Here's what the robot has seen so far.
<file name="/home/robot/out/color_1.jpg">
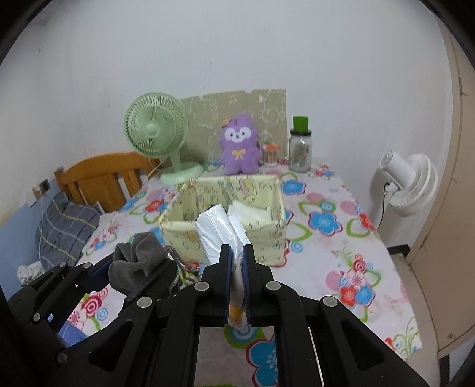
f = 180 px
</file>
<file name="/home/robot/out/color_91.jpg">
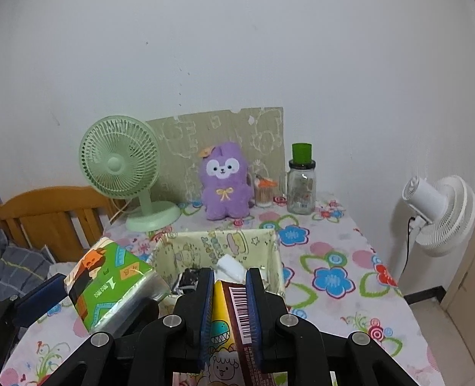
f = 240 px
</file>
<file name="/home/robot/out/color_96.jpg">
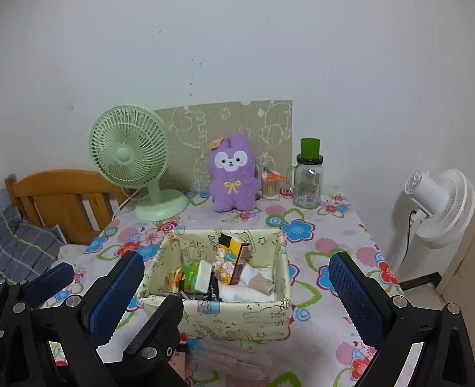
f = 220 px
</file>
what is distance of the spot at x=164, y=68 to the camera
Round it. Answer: Approx. 58 centimetres
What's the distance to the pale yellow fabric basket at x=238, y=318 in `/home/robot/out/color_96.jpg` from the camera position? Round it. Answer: Approx. 24 centimetres
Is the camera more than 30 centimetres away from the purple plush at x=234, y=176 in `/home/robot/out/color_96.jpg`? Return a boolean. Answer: True
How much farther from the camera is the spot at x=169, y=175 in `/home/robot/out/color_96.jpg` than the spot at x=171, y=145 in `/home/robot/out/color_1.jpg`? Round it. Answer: 21 centimetres
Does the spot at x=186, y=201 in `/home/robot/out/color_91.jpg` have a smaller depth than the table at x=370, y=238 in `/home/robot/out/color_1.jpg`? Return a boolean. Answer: False
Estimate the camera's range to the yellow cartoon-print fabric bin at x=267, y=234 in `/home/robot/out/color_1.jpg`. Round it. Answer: Approx. 25 centimetres
